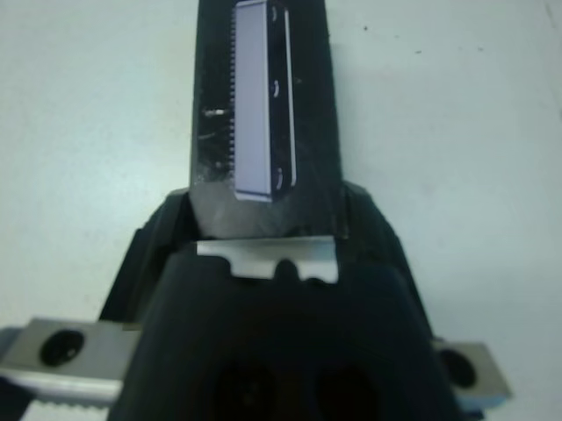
Which is nearer to the camera, would you say: point (493,185) or point (335,195)?

Point (335,195)

Tell me how far it is between point (215,160) and point (408,194).

10 centimeters

what depth is point (408,194) at

13 centimeters

Point (69,297) to point (493,185), how far?

22 centimeters

I want to know how far point (21,203) is from point (335,195).

16 centimeters

Depth reading at point (69,297)?

12 centimeters

Could you estimate how far point (215,160) is from the camera?

10 centimeters

